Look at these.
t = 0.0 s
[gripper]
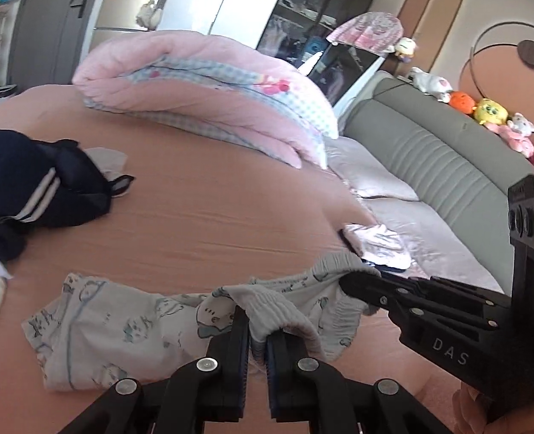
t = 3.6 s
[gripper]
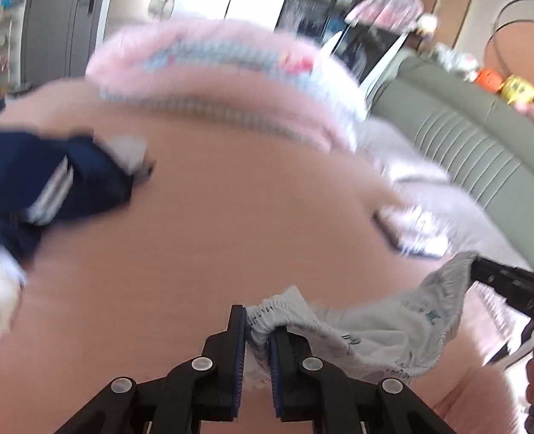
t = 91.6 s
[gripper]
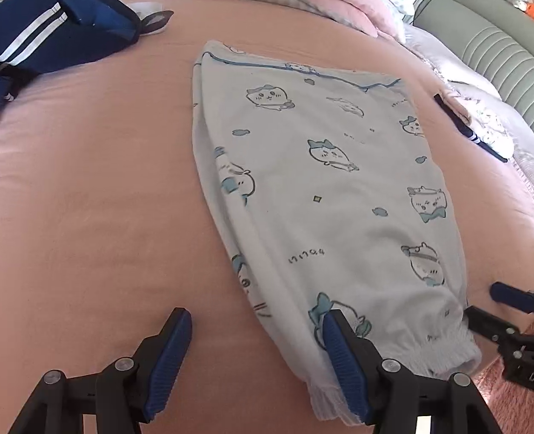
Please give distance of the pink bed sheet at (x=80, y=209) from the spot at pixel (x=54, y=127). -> Best guess: 103 millimeters.
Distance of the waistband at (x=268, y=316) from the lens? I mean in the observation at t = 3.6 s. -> It's 107 millimeters away.
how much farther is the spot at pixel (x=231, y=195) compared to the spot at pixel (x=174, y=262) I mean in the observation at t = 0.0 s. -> Estimated 219 millimeters.
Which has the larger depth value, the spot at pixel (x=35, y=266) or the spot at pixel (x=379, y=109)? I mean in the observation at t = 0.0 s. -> It would be the spot at pixel (x=379, y=109).
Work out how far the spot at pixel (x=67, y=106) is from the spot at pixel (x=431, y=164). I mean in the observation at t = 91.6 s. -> Straight line: 353 millimeters.
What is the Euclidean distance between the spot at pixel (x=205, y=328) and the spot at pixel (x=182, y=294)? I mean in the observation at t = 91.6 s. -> It comes to 20 millimeters.
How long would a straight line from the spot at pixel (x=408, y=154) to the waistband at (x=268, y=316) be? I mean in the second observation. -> I'd say 1086 millimeters.
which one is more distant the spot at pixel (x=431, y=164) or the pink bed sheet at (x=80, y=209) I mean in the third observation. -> Looks like the spot at pixel (x=431, y=164).
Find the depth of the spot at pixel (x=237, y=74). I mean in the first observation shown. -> Its depth is about 729 millimeters.
